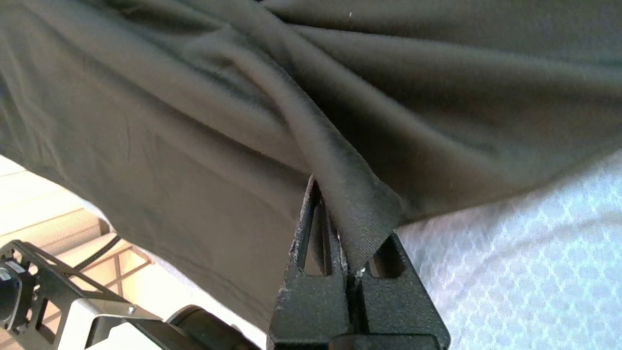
Is the spot at pixel (x=192, y=174) more than 10 centimetres from where the picture was taken?
(1) Yes (2) No
1

Work out which of the garment seen at (x=194, y=122) and the spot at pixel (x=298, y=107) is closer to the camera.
(1) the garment seen at (x=194, y=122) (2) the spot at pixel (x=298, y=107)
2

Give the depth of the spot at pixel (x=485, y=161) relative to the camera.
(1) 7.3 centimetres (2) 3.9 centimetres (3) 13.7 centimetres
3

